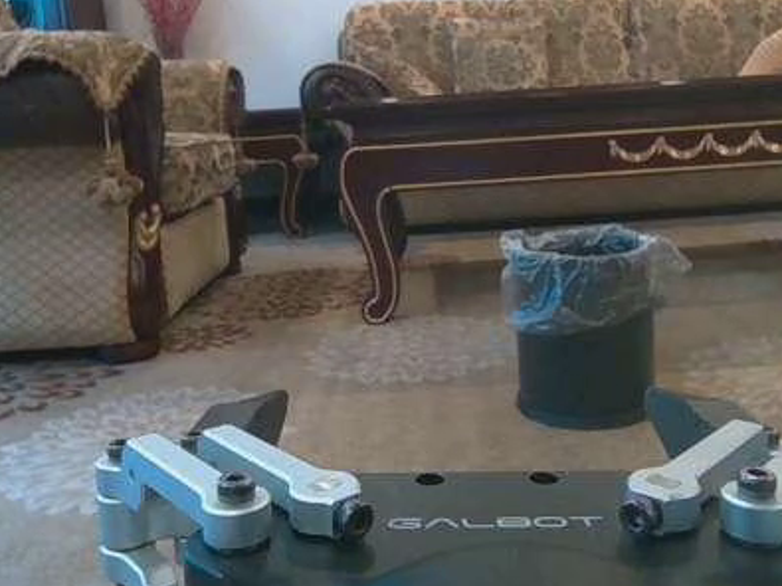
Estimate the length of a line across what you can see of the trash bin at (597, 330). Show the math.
Actual size: about 33.6 cm
Endpoints: (593, 226), (602, 426)
Size in the image = sqrt((602 - 593)^2 + (426 - 226)^2) = 200 px
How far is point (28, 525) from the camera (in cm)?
98.4
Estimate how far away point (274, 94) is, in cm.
374.5
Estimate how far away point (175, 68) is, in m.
2.355
